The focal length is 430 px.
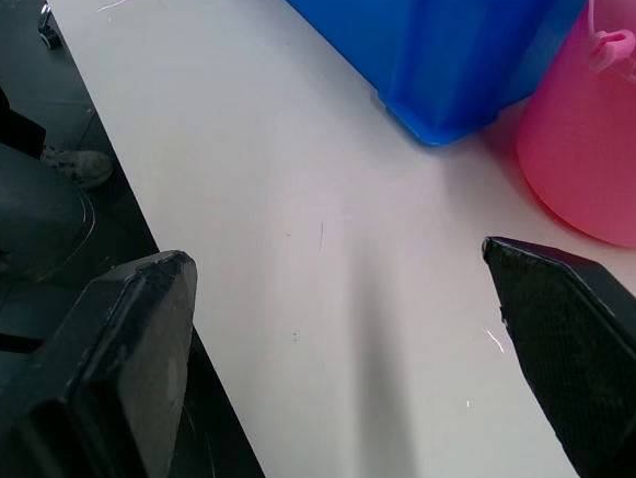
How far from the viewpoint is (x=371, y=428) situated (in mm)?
160

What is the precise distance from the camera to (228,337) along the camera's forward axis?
7.10 inches

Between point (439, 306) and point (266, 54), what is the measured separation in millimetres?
199

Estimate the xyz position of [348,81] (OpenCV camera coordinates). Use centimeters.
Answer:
(1.9, -9.7, 26.5)

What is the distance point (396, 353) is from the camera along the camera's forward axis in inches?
6.91

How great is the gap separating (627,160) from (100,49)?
317 mm

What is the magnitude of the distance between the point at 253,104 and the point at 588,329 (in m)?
0.23

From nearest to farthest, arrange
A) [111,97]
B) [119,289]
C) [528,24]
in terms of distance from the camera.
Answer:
[119,289], [528,24], [111,97]

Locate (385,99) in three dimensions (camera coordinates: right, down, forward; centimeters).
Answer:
(3.9, -8.0, 24.7)

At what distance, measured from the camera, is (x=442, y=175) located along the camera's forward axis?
225 millimetres

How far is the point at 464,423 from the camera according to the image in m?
0.16

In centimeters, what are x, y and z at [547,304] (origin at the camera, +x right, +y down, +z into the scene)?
(4.0, 1.1, 7.6)

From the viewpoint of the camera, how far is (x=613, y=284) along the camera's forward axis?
6.8cm

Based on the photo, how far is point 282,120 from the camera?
24.8 cm

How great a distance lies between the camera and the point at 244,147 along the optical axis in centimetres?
23.8

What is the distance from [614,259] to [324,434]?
0.15 meters

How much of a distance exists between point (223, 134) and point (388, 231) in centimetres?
11.0

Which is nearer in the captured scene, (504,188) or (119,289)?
(119,289)

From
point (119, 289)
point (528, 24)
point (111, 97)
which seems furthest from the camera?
point (111, 97)

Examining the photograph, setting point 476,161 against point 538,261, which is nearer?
point 538,261

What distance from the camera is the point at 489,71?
0.20 meters

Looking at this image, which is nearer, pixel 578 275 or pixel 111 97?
pixel 578 275

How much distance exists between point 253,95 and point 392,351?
17.2cm
